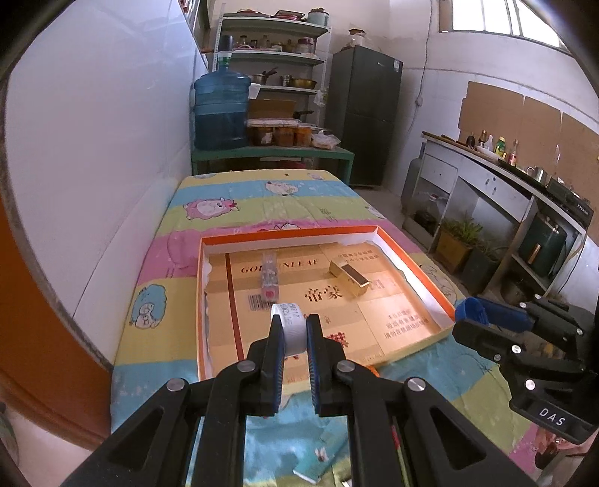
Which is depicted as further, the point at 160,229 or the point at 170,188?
the point at 170,188

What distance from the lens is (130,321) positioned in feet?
0.708

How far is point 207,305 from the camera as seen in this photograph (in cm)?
24.8

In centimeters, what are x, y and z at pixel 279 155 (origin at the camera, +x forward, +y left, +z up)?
(100.4, 7.9, 50.4)

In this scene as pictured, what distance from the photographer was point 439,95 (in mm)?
1343

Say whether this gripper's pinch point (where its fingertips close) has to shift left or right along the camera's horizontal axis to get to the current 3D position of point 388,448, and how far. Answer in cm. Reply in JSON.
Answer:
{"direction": "right", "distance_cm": 2.4}

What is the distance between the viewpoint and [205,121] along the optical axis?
2.773ft

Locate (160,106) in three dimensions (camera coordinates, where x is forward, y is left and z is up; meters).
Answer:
(0.365, 0.309, 0.352)

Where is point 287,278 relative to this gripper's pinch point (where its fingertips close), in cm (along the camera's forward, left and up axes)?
(17.2, 1.1, 1.3)

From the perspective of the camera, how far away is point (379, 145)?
78.37 inches

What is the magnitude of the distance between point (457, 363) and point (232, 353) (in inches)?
10.42

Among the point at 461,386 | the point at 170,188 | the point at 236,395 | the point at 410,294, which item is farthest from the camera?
the point at 170,188

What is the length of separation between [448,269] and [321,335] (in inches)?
57.55

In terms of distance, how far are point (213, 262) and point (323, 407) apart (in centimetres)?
28.7

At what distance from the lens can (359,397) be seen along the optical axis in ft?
0.207

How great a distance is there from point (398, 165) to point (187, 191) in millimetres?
2214

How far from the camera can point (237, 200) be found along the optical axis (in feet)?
1.629

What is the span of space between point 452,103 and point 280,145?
1.620 meters

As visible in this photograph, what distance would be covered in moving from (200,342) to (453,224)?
149.0 centimetres

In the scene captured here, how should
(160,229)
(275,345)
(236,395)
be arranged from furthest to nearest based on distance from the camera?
(160,229) > (275,345) > (236,395)

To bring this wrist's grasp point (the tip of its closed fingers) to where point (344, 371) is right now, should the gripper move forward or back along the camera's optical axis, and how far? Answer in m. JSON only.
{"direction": "back", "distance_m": 0.055}

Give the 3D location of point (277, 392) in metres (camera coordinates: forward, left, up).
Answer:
(0.072, 0.007, -0.046)

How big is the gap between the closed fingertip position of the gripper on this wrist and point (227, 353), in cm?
11.7

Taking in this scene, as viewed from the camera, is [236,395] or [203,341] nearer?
[236,395]

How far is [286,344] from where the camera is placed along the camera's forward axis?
0.360ft

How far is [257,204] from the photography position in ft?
1.594

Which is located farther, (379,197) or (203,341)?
(379,197)
